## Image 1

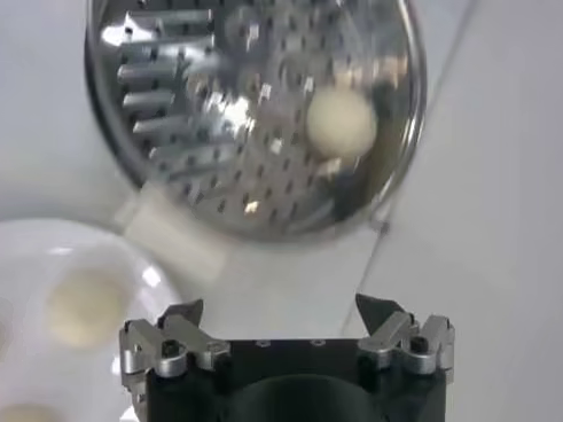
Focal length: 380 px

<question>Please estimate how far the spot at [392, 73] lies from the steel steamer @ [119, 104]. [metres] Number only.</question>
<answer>0.26</answer>
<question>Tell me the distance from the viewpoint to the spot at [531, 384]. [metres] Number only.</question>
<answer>0.72</answer>
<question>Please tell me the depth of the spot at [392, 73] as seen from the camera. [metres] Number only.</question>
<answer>0.38</answer>
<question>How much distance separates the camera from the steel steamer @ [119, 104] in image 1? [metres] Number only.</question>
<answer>0.30</answer>
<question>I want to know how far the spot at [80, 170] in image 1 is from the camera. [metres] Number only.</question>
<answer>0.42</answer>
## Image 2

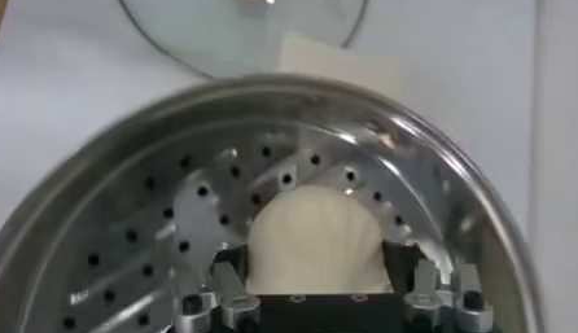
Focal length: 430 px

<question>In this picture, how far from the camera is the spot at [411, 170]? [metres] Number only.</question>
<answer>0.27</answer>
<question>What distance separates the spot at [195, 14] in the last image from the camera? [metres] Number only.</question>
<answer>0.44</answer>
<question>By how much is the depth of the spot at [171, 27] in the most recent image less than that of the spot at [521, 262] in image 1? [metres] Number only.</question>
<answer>0.26</answer>
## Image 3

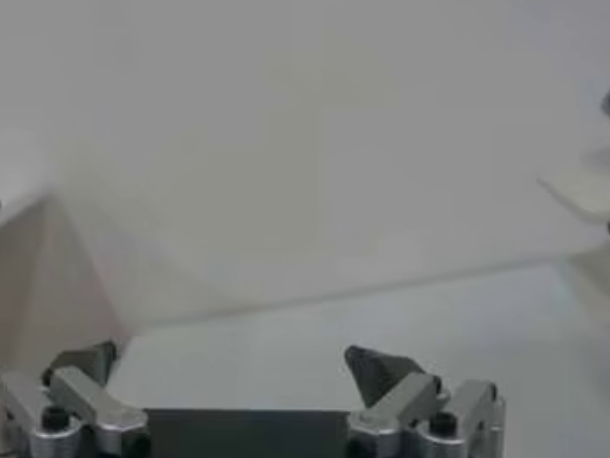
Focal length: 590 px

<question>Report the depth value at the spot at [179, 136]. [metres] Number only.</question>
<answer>0.65</answer>
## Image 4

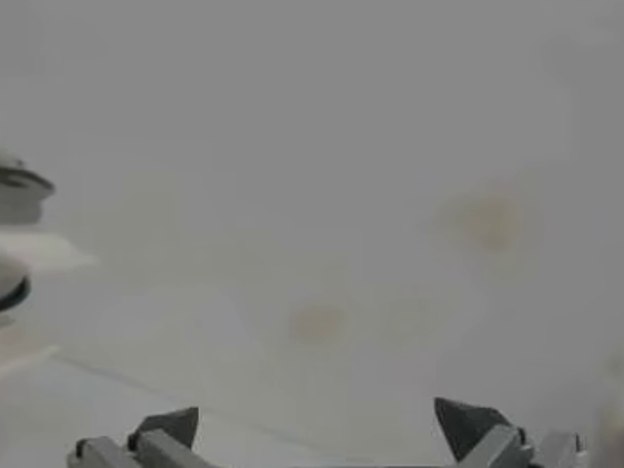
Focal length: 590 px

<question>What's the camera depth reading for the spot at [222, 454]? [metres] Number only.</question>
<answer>0.56</answer>
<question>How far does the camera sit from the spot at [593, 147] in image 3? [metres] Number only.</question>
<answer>0.64</answer>
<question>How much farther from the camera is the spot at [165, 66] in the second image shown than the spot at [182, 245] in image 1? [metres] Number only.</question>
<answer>0.15</answer>
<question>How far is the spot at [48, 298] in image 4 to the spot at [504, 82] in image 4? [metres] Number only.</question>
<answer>0.56</answer>
